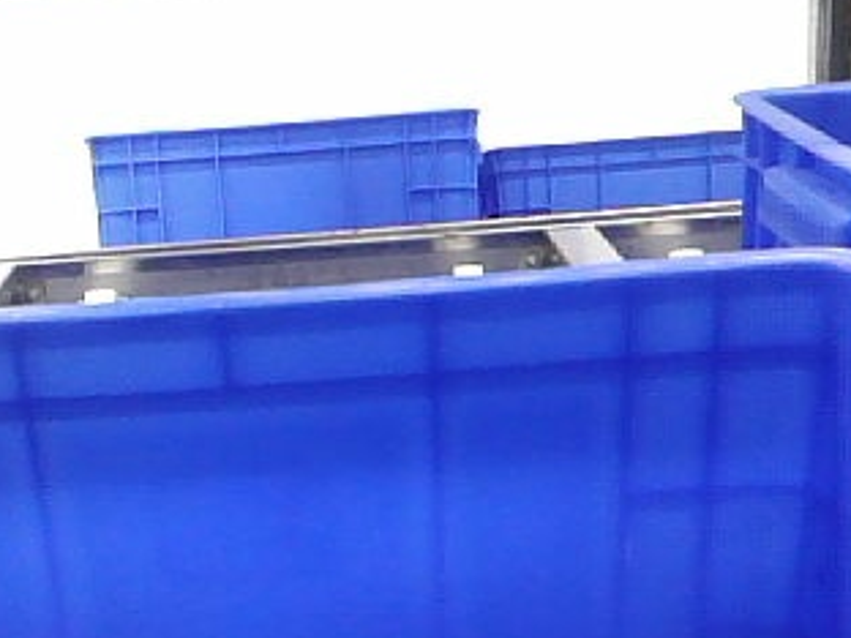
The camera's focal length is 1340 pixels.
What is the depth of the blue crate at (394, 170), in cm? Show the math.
Real size ≈ 42.8 cm
Opposite edges: (96, 192), (477, 164)
Apparent size = √((477 - 96)² + (192 - 164)²) = 382 px
Depth = focal length · real size / apparent size = 1340 · 42.8 / 382 = 150.1 cm
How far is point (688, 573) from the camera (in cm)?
48.0
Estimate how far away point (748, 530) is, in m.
0.473
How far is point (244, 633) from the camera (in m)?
0.492
